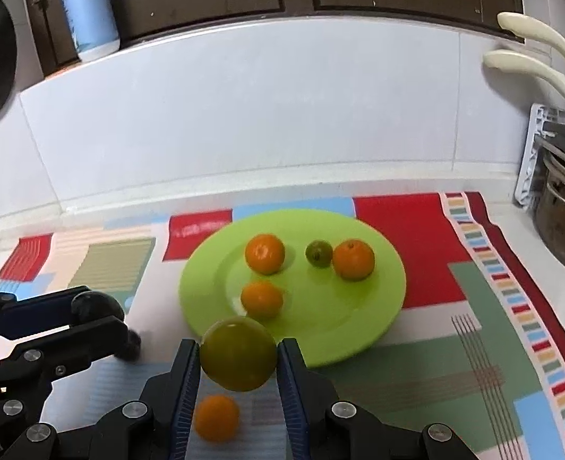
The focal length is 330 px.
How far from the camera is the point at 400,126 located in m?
0.388

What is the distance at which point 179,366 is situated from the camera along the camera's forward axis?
0.301ft

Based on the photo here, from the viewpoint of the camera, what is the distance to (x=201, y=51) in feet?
1.068

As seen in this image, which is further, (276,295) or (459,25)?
(459,25)

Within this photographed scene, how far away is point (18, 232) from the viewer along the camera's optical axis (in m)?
0.418

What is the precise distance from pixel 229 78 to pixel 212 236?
7.34 inches

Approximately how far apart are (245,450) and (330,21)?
16.28 inches

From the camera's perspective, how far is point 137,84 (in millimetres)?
338

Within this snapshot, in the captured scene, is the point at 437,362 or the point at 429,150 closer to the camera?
the point at 437,362

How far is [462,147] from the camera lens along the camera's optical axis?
403 mm

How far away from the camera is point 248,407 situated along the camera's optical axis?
0.705 feet

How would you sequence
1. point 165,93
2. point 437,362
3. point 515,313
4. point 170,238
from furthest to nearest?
1. point 170,238
2. point 165,93
3. point 515,313
4. point 437,362

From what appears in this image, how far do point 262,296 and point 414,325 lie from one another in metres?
0.139

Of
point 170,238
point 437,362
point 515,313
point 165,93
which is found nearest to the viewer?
point 437,362

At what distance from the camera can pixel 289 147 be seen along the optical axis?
0.401 meters

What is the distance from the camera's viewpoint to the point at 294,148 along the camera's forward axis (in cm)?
40.2

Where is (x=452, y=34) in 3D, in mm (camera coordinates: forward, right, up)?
(316, 219, 245)

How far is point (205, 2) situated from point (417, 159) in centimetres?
34.7

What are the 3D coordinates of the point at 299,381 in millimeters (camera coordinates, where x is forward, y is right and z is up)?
(87, 6, -43)

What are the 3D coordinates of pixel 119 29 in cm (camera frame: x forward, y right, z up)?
(34.8, -20.9, 28.4)

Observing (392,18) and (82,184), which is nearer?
(392,18)

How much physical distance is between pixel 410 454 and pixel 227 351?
68 mm

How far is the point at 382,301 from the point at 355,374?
7.0cm
